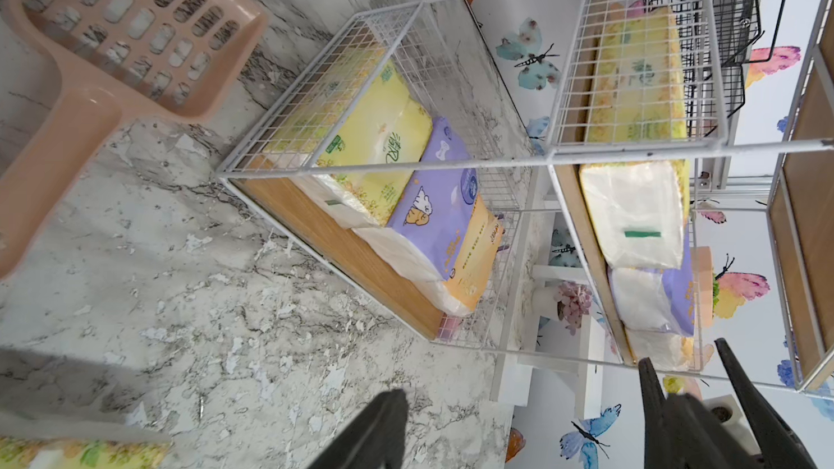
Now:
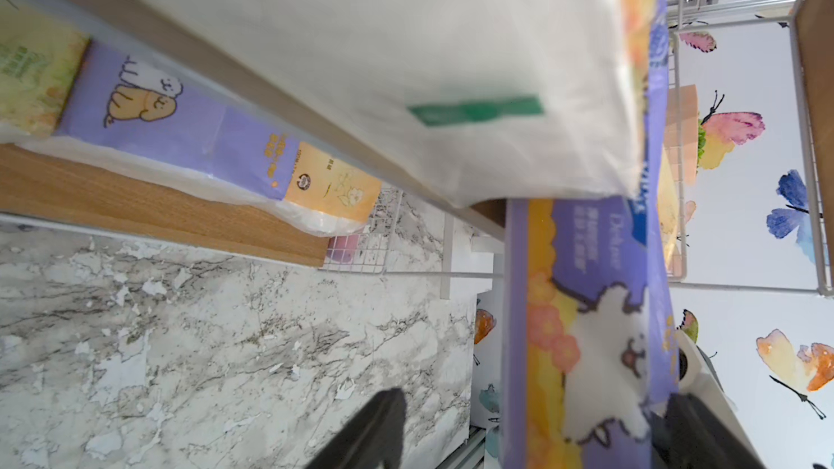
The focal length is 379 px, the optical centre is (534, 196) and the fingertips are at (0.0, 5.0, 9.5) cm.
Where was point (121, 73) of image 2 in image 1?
[414, 201]
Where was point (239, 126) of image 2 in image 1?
[442, 234]
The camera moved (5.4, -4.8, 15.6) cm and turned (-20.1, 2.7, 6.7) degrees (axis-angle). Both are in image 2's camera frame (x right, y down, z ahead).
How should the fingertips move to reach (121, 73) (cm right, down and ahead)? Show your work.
In image 1: (414, 201)
Lens distortion: small
With the camera's turn undone = (414, 201) rotated by (20.1, -2.7, -6.7) degrees = (380, 79)
Parallax in x = 380 - 121 = 259 px
Pixels from centre = 380 - 534 = -154 px
Depth = (focal length · move right - pixels from centre · move ahead) / parallax = (379 · 5.4 - (-154) · 15.6) / 259 = (2046.6 - (-2402.4)) / 259 = 4449 / 259 = 17.2 cm
Right of the camera ≈ -18.8 cm
Down from the camera ≈ -5.3 cm
From the fingertips = (right, down, depth) - fingertips = (-18.8, -5.3, 17.2) - (0.0, 5.0, 9.5) = (-18.8, -10.3, 7.7) cm
Would closing now pinch that exact spot? no
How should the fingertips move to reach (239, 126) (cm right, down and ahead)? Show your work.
In image 1: (442, 234)
Lens distortion: small
With the camera's turn undone = (442, 234) rotated by (20.1, -2.7, -6.7) degrees = (418, 111)
Parallax in x = 418 - 239 = 179 px
Pixels from centre = 418 - 534 = -116 px
Depth = (focal length · move right - pixels from centre · move ahead) / parallax = (379 · 5.4 - (-116) · 15.6) / 179 = (2046.6 - (-1809.6)) / 179 = 3856.2 / 179 = 21.5 cm
Right of the camera ≈ -16.8 cm
Down from the camera ≈ -3.8 cm
From the fingertips = (right, down, depth) - fingertips = (-16.8, -3.8, 21.5) - (0.0, 5.0, 9.5) = (-16.8, -8.8, 12.0) cm
Would closing now pinch that exact spot? no
